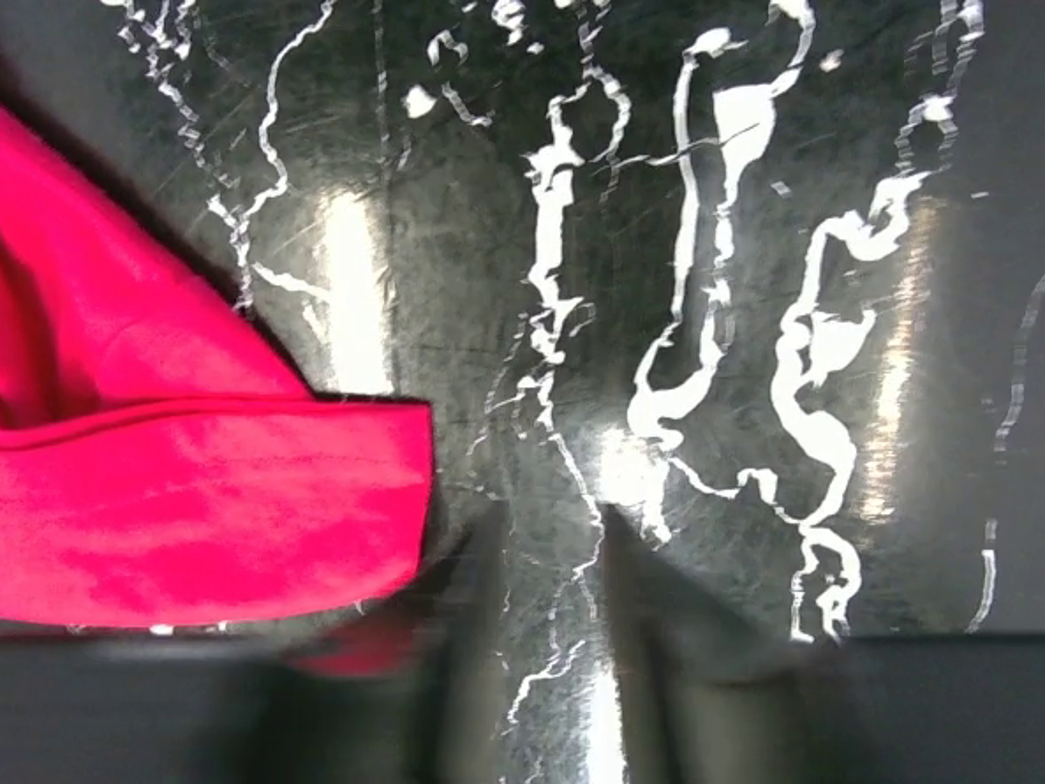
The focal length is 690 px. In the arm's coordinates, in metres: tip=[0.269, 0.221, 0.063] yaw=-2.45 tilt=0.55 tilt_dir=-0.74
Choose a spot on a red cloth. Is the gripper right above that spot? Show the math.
Red cloth: at (173, 483)
Spot straight below the gripper: (568, 438)
Error right in the picture: about -0.110 m
Error up in the picture: about -0.009 m
Picture right, in the arm's axes = (cos(yaw), sin(yaw)) = (cos(-2.45), sin(-2.45)) = (-0.770, -0.638)
Picture up, in the arm's axes = (-sin(yaw), cos(yaw)) = (0.638, -0.770)
Move = error right * picture right + error up * picture up = -0.110 * (-0.770, -0.638) + (-0.009) * (0.638, -0.770) = (0.079, 0.077) m
New position = tip + move = (0.269, 0.221) + (0.079, 0.077) = (0.348, 0.298) m
Distance to move = sqrt(0.079^2 + 0.077^2) = 0.110 m
Lined up (within 0.02 m)? 0.110 >= 0.02, so no
